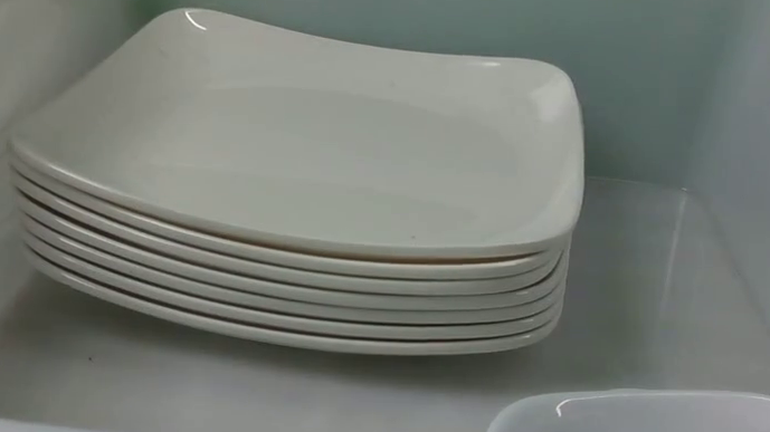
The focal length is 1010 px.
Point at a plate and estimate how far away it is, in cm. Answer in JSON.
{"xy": [292, 141], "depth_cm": 53.6}
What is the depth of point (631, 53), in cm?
58.8
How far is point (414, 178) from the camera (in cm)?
51.4
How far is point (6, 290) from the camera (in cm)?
44.9
